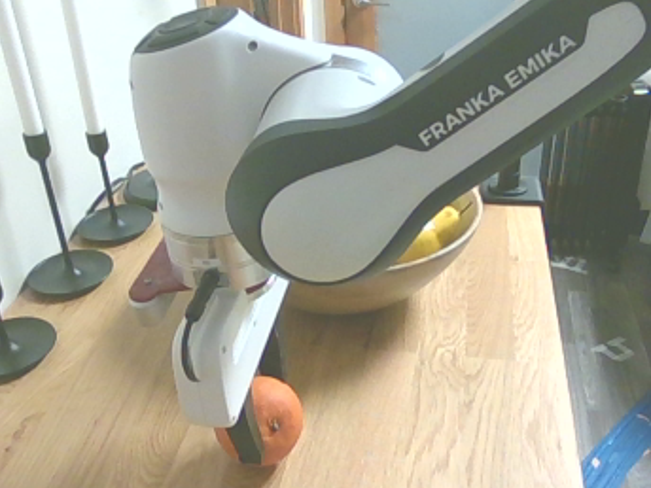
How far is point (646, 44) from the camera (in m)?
0.336
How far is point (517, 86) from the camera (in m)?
0.343
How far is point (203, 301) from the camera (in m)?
0.486
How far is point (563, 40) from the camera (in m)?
0.334
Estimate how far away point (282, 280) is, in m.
0.621
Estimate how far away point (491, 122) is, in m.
0.352
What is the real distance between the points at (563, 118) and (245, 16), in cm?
19.9
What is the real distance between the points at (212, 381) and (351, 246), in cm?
16.2
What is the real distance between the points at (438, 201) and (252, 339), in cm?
22.1
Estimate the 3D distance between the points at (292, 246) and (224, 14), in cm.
15.7
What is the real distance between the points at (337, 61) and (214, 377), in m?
0.214
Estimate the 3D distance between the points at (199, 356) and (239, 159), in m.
0.129
